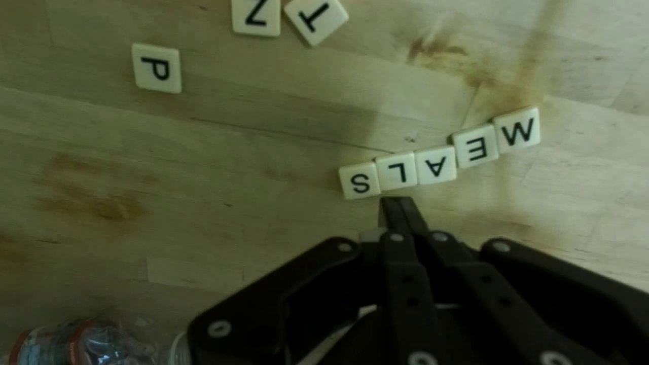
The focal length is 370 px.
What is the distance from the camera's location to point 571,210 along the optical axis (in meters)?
0.197

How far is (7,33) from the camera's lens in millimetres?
155

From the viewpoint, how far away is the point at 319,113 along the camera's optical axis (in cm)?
17.1

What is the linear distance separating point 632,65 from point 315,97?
134 mm

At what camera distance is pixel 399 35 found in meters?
0.151

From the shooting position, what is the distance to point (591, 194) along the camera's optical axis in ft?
0.629

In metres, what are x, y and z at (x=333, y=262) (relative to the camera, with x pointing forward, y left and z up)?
(0.111, -0.002, -0.024)

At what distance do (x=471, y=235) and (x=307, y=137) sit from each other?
10.9 cm

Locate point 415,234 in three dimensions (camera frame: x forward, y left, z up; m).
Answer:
(0.134, -0.032, -0.018)

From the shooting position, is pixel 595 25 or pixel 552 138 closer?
pixel 595 25

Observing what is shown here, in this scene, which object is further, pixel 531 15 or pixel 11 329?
pixel 11 329

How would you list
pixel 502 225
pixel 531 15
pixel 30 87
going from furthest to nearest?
pixel 502 225 > pixel 30 87 > pixel 531 15

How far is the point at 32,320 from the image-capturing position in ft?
0.847

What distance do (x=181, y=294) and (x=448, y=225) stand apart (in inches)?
6.79

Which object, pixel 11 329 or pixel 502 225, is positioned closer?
pixel 502 225

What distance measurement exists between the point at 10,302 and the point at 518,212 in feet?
1.061

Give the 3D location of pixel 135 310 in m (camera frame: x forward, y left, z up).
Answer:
(0.250, 0.129, -0.085)

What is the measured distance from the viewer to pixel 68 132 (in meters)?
0.179

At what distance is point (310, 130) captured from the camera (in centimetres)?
17.5

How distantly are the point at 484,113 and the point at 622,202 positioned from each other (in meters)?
0.095

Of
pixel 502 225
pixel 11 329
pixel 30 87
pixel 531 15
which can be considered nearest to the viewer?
pixel 531 15

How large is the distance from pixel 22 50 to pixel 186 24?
0.073m

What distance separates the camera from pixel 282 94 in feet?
0.544
